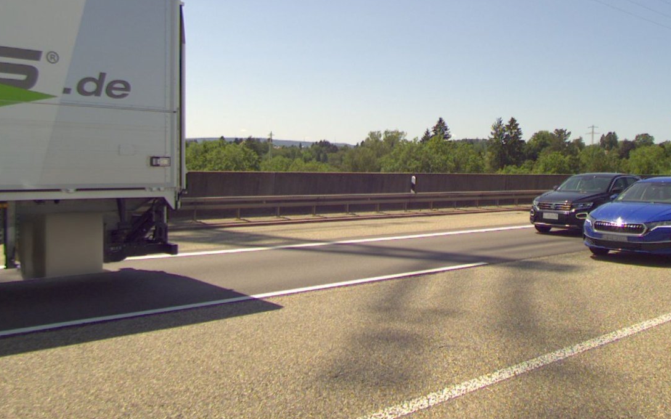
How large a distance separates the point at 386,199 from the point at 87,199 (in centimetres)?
1366

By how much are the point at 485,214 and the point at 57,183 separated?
16728 millimetres

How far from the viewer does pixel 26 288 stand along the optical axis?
25.8 feet

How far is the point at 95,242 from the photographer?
779 centimetres

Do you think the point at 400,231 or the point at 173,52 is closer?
the point at 173,52

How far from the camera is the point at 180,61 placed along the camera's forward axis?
7676mm

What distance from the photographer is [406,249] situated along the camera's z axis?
11.8m

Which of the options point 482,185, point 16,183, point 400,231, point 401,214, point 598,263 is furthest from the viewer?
point 482,185

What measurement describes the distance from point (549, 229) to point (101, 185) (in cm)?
1201

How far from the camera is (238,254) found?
438 inches

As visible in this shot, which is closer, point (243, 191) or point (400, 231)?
point (400, 231)

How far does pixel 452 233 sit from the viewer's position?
15102 mm

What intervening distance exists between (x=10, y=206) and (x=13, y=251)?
0.51 m

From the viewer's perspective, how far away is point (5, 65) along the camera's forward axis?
651 centimetres

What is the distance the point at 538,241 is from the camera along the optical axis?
43.2 ft

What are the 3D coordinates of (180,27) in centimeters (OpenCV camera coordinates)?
(-193, -221, 766)

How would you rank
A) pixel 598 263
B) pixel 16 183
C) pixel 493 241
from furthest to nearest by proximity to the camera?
pixel 493 241, pixel 598 263, pixel 16 183

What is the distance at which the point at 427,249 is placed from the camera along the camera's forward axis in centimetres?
1181

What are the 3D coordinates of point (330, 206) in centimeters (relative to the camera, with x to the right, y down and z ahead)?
(-14, -10, 2055)

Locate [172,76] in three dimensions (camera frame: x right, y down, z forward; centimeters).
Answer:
(-202, -160, 763)

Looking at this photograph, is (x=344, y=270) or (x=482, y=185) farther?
(x=482, y=185)

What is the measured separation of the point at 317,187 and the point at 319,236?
6.08 meters

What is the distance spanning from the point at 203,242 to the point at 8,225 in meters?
6.02
